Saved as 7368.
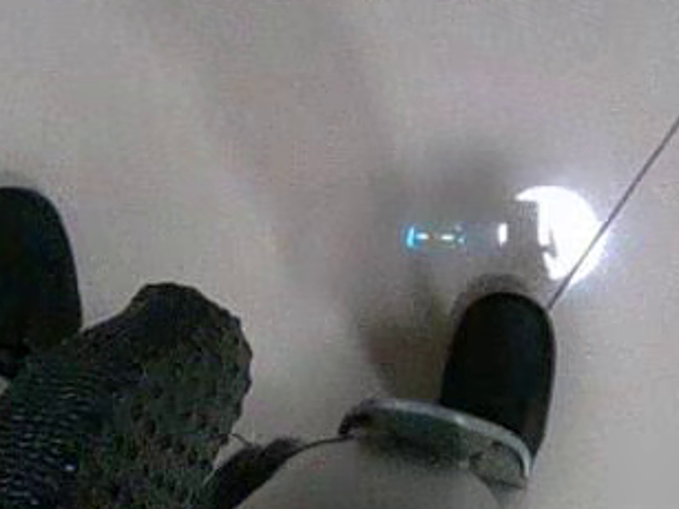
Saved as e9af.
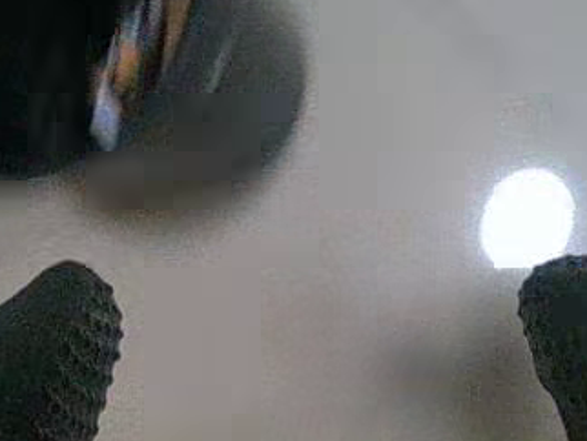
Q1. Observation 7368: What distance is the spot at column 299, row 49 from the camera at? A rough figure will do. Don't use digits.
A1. Five hundred eighty-four millimetres.

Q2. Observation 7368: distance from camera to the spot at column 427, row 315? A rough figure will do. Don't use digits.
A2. Five hundred eighty millimetres.

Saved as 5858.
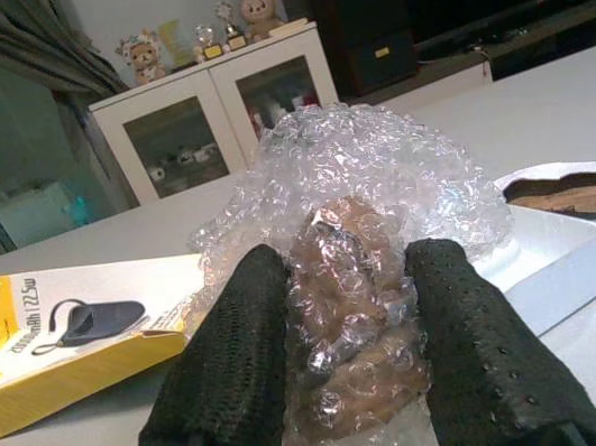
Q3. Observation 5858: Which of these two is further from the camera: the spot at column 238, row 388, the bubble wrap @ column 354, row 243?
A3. The bubble wrap @ column 354, row 243.

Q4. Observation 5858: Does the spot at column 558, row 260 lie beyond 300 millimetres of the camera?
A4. Nope.

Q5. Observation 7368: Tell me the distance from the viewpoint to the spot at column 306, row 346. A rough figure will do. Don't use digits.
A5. Five hundred ninety-two millimetres.

